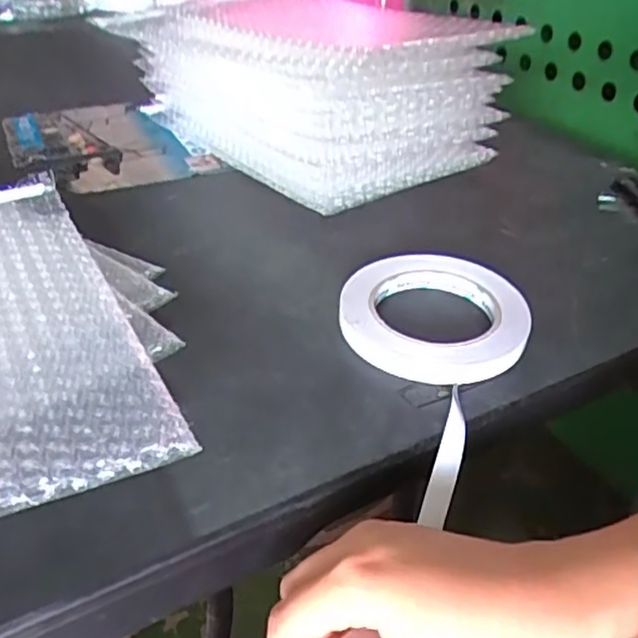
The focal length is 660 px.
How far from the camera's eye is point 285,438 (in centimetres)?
33.2

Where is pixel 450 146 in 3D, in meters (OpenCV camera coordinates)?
(0.111, -0.147, 0.556)

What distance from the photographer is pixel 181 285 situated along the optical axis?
0.438m

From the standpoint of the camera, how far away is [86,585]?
266mm

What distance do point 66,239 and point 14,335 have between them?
106 mm

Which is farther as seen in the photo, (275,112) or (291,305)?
(275,112)

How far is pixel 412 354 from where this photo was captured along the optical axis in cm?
37.3

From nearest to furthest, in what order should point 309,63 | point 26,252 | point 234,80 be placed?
point 26,252 < point 309,63 < point 234,80

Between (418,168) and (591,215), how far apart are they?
0.498ft

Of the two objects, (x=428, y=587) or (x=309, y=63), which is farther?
(x=309, y=63)

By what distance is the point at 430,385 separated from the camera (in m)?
0.367

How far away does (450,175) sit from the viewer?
57.9 centimetres

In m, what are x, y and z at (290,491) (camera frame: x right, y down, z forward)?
(-0.013, 0.080, 0.305)

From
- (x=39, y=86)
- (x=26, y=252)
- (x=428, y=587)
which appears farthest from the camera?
(x=39, y=86)

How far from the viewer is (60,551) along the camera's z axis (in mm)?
274

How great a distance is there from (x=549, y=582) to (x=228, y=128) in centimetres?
44.7

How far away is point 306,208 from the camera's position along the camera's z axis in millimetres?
526

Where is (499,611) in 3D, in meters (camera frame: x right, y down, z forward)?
(0.065, 0.105, 0.235)

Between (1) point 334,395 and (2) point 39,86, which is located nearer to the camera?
(1) point 334,395

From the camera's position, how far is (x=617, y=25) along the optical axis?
774 millimetres

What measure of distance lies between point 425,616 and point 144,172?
46.3cm

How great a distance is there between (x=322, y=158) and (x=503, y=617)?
1.091ft

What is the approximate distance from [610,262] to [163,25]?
0.434 m
